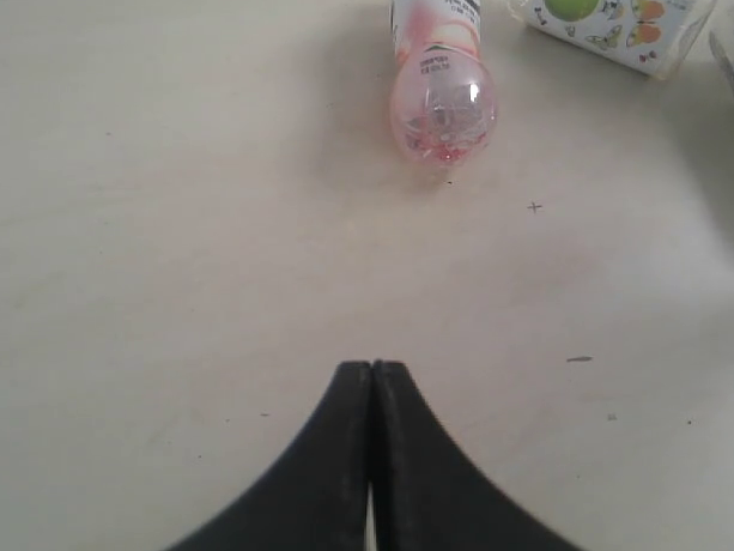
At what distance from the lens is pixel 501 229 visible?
359 millimetres

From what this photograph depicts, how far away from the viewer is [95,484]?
0.859 feet

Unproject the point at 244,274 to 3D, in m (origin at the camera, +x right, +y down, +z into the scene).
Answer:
(-0.068, 0.000, 0.328)

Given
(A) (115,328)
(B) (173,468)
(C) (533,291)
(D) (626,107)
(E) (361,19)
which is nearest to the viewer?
(B) (173,468)

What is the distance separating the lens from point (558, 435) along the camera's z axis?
0.945ft

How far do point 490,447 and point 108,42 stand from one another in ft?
1.272

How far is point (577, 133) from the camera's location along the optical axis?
0.414m

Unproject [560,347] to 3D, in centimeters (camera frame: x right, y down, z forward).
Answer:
(10.3, 3.8, 31.5)

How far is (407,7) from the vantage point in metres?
0.393

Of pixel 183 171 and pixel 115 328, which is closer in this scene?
pixel 115 328

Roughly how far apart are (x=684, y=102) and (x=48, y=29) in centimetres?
48.1

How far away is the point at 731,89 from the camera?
1.498ft

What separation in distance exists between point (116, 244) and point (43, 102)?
0.138 metres

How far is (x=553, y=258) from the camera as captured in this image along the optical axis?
0.349 m

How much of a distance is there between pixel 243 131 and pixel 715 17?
43.1 cm

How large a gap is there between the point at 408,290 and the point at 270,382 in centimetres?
9.1

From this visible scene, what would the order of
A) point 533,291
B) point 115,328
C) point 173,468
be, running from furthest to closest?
1. point 533,291
2. point 115,328
3. point 173,468

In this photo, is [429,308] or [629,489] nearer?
[629,489]

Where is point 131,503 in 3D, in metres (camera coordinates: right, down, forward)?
(-0.100, 0.097, 0.259)

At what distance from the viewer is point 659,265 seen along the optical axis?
0.352 metres

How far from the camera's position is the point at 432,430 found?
0.090 m

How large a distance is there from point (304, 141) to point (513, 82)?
0.172 metres

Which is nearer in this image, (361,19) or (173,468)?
(173,468)
